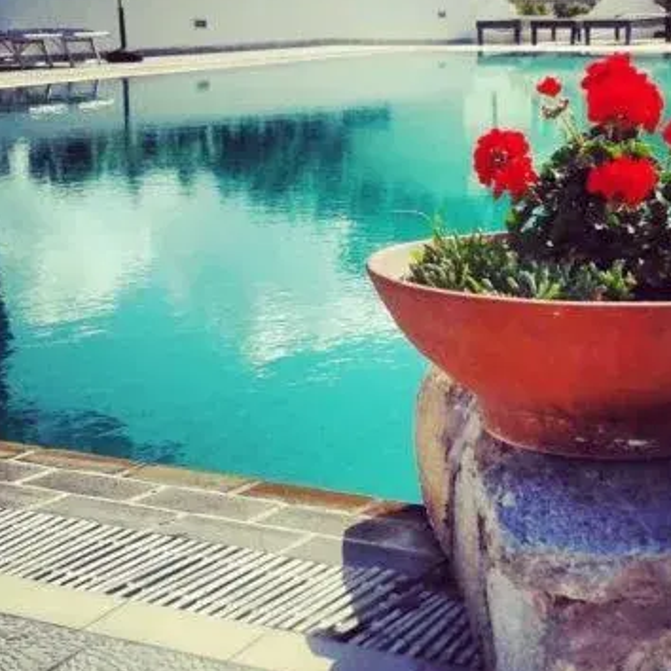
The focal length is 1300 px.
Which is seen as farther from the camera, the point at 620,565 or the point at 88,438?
the point at 88,438

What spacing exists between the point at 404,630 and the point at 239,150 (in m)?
10.0

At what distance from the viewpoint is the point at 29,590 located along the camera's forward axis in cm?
280

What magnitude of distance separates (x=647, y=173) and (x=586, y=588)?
60cm

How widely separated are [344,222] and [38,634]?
21.0 ft

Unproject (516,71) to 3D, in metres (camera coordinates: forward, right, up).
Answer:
(19.05, 2.69, 3.94)

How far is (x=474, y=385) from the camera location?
1905 millimetres

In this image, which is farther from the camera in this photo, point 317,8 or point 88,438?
point 317,8

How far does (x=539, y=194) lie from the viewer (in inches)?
80.8

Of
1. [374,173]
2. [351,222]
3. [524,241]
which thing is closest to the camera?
[524,241]

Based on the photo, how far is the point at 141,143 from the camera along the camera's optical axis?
41.7 feet

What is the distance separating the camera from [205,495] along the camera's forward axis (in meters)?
3.44

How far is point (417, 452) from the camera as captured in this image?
2891 millimetres

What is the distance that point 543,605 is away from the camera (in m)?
1.81

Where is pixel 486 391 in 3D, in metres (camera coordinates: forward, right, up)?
(1.90, 0.22, -0.08)

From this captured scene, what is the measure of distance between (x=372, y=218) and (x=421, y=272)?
22.8 ft

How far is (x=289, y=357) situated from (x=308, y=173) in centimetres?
517

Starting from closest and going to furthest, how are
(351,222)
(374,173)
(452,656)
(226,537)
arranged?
(452,656)
(226,537)
(351,222)
(374,173)

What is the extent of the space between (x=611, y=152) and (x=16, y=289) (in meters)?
5.73

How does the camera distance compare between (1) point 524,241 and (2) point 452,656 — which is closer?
(1) point 524,241

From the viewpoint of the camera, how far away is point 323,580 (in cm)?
281

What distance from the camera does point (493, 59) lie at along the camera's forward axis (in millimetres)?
21381

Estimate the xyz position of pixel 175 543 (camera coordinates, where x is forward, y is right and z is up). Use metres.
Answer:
(3.08, -0.37, -0.48)
